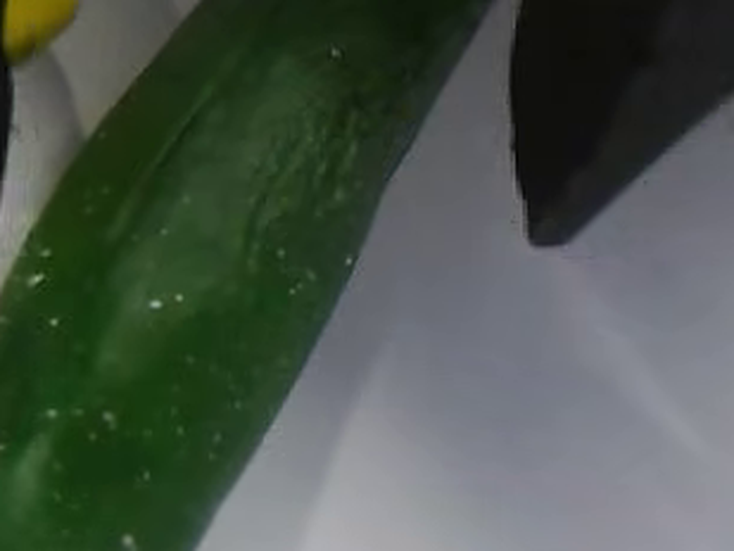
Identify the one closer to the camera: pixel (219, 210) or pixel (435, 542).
Pixel (219, 210)
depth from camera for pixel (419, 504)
About 20.6 cm
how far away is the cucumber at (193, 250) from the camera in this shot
About 14.7 cm
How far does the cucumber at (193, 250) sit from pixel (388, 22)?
About 5.1 cm
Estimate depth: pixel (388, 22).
About 17.7 cm
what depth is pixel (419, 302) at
About 22.1 cm
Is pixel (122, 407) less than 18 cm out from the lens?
Yes
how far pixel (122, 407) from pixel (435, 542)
About 8.8 cm
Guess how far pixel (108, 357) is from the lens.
About 13.7 cm
